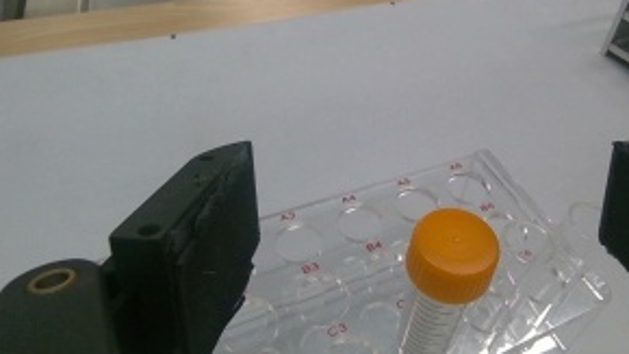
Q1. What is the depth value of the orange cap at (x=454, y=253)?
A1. I'd say 10.7 centimeters.

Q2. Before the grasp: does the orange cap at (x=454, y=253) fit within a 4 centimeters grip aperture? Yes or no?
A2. Yes.

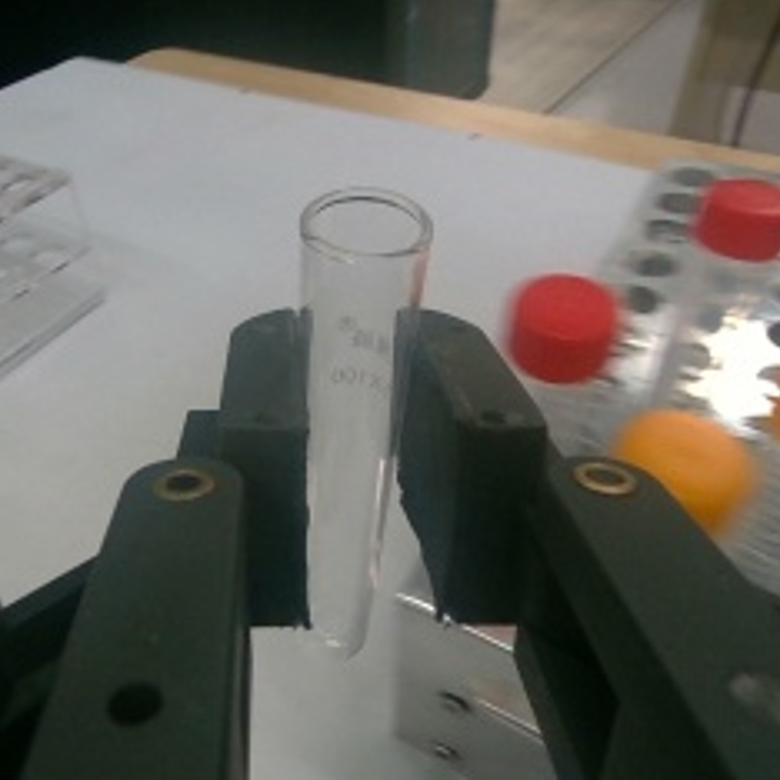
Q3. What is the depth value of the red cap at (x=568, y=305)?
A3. I'd say 13.4 centimeters.

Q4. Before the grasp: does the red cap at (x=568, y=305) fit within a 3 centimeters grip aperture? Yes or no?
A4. Yes.

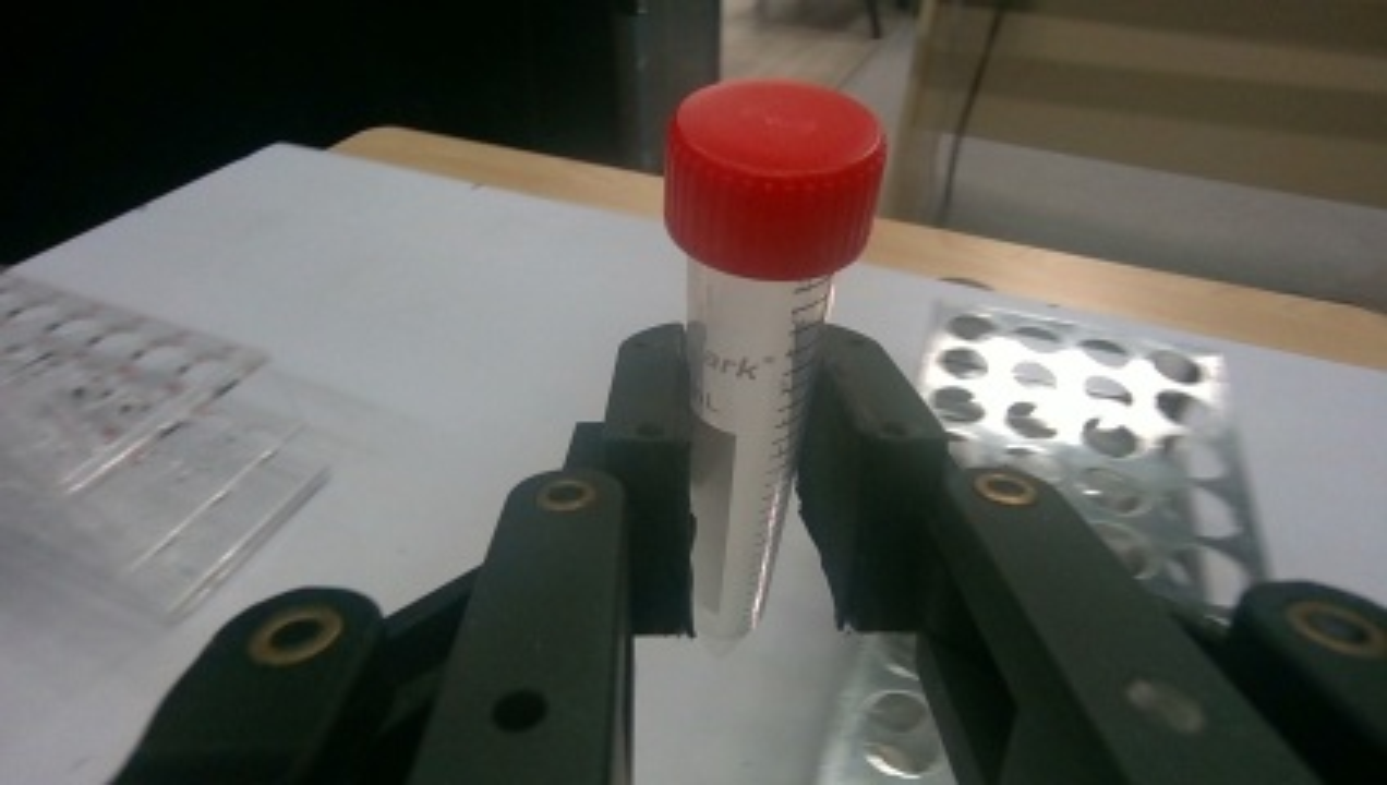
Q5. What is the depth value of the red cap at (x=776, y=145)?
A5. I'd say 6.2 centimeters.

